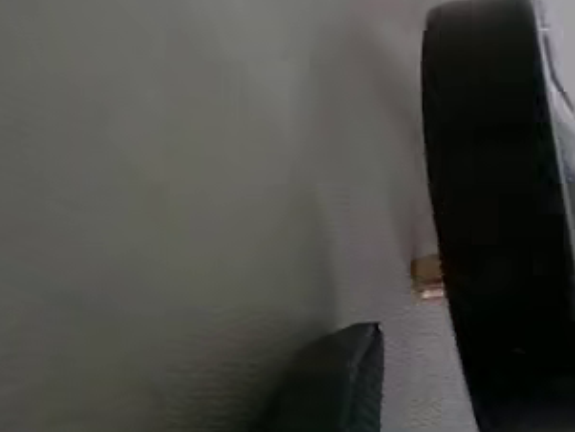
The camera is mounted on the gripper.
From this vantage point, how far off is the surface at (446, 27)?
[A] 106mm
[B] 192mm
A
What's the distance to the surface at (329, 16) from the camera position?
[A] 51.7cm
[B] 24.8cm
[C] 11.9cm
C
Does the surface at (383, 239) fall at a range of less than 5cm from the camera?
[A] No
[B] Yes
A
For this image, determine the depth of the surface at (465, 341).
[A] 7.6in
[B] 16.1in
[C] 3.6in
C
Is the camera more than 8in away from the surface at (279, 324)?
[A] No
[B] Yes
A
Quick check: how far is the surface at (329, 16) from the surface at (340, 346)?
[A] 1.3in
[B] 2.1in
B
